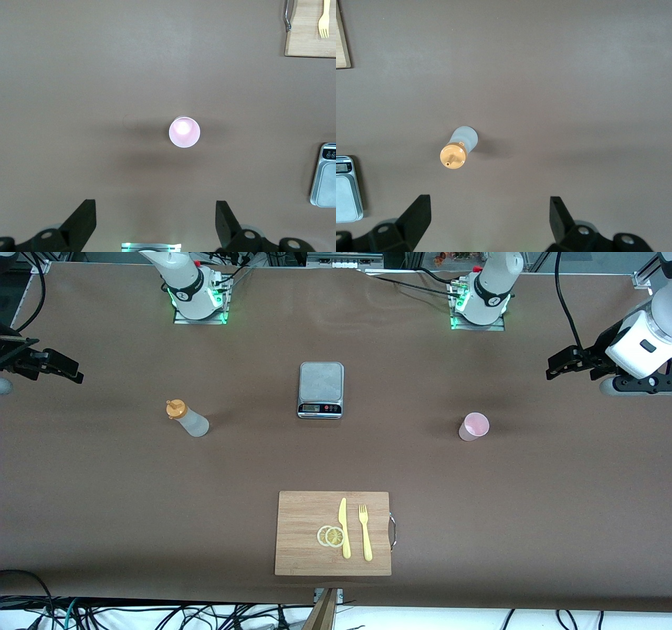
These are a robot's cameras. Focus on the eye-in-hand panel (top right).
**Question:** Where does the bottle at (x=460, y=148) sit, left or right, with respect to the gripper?
**Answer:** Left.

**Question:** gripper pushed 40 cm where it points... still short of the bottle at (x=460, y=148)? Reply YES or NO.
**Answer:** NO.

